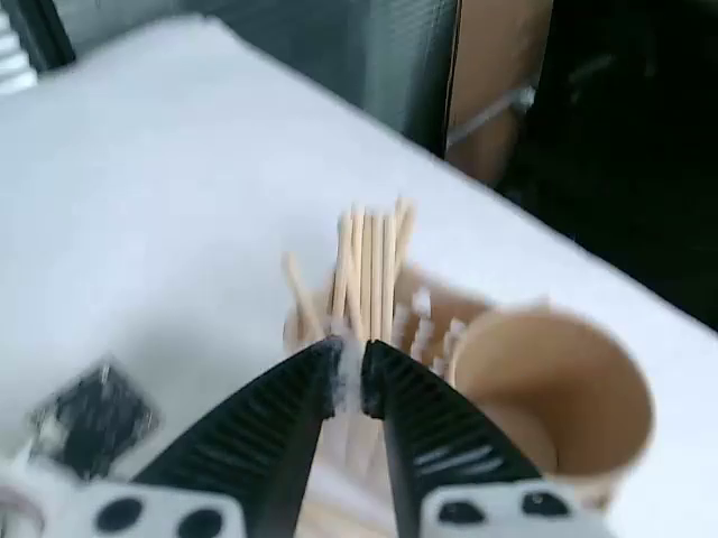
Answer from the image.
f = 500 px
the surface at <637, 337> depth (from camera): 431 millimetres
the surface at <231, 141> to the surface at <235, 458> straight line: 477 millimetres
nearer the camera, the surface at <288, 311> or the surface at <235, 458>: The surface at <235, 458>
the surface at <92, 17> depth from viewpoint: 585 millimetres
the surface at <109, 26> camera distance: 607 millimetres
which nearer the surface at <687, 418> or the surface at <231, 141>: The surface at <687, 418>
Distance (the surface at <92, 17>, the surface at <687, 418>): 726 millimetres
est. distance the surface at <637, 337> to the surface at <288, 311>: 297 millimetres
